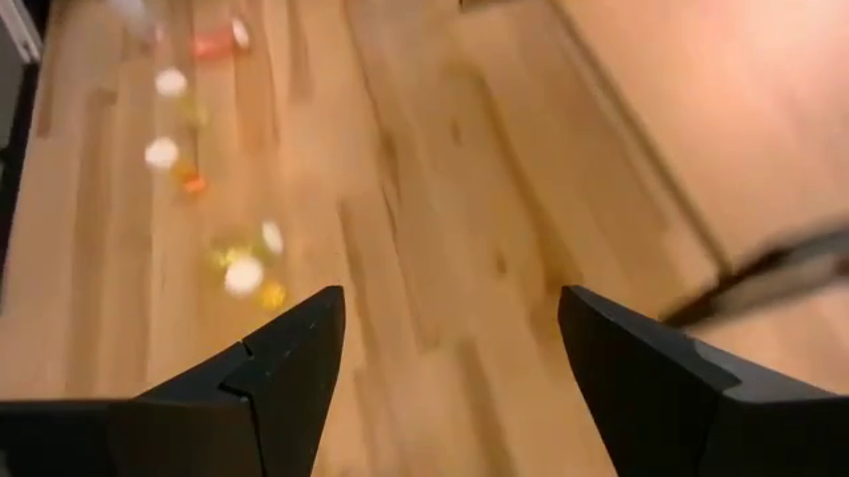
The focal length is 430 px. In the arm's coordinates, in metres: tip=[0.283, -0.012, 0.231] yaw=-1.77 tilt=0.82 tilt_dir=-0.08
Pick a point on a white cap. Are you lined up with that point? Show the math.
White cap: at (246, 273)
Spot straight below the gripper: (473, 396)
Error right in the image ≈ -0.196 m
Error up in the image ≈ 0.101 m
Image right, in the arm's axes = (cos(yaw), sin(yaw)) = (cos(-1.77), sin(-1.77)) = (-0.198, -0.980)
Image up, in the arm's axes = (-sin(yaw), cos(yaw)) = (0.980, -0.198)
Move = error right × image right + error up × image up = -0.196 × (-0.198, -0.980) + 0.101 × (0.980, -0.198) = (0.138, 0.172) m
Target = tip + move = (0.283, -0.012) + (0.138, 0.172) = (0.421, 0.160) m
Distance to move = √(0.138² + 0.172²) = 0.221 m
Lined up (within 0.02 m)? 0.221 ≥ 0.02, so no
